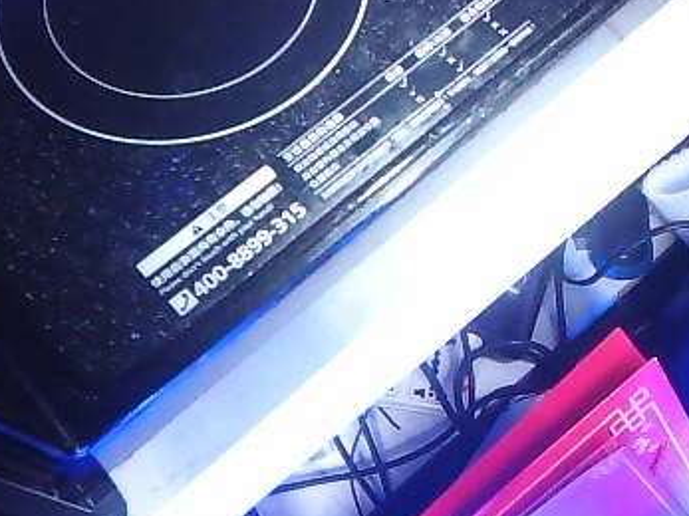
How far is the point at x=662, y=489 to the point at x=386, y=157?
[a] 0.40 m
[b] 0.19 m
a
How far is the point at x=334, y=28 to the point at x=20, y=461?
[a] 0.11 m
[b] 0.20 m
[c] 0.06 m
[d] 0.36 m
b
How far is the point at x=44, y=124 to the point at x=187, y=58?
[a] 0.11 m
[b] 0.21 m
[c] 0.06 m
c
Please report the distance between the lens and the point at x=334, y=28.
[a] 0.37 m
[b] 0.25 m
a
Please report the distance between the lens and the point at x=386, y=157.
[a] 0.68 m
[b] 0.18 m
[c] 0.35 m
c
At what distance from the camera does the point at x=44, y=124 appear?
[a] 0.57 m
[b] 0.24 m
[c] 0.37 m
c
